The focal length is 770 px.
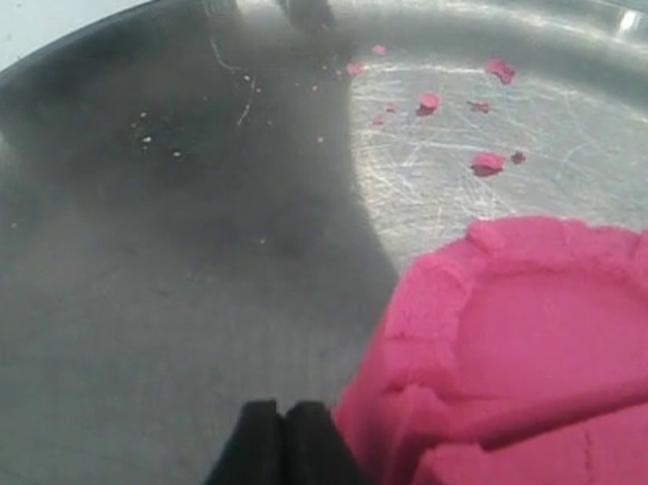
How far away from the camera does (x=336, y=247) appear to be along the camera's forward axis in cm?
18.9

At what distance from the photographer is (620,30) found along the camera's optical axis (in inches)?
9.19

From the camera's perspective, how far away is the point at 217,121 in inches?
8.23

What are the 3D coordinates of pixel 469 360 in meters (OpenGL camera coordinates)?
(0.023, -0.019, -0.124)

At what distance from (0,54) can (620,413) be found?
0.189m

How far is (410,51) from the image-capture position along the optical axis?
0.234m

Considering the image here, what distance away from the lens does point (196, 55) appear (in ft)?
0.706

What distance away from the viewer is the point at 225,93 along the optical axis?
0.214 meters

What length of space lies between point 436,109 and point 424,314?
0.361 ft

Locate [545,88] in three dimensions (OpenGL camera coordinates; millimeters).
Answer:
(64, 45, -232)

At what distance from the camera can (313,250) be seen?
0.188m

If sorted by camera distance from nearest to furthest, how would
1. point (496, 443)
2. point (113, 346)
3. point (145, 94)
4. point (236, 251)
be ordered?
point (496, 443) < point (113, 346) < point (236, 251) < point (145, 94)

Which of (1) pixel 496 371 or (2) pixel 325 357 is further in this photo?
(2) pixel 325 357

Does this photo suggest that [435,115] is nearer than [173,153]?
No

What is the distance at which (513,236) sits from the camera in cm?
14.0

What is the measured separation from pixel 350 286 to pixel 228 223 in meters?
0.034

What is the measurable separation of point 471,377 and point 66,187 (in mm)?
111

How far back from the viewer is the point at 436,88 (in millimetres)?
229

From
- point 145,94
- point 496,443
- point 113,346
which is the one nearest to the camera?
point 496,443

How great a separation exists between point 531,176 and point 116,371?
0.120 m

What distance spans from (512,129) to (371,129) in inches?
1.58

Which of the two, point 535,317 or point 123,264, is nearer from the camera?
point 535,317

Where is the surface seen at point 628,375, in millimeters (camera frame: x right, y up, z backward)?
(47, -21, -124)
